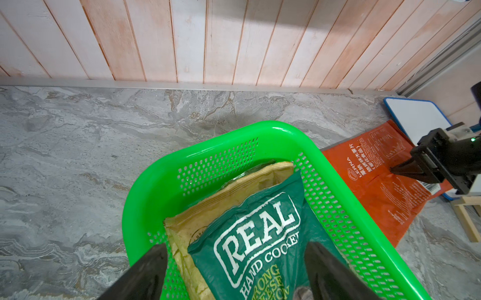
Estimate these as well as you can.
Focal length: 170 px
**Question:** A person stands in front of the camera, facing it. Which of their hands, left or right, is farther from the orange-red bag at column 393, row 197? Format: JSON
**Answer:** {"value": "right"}

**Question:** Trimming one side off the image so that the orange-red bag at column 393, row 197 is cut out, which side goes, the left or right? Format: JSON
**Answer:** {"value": "right"}

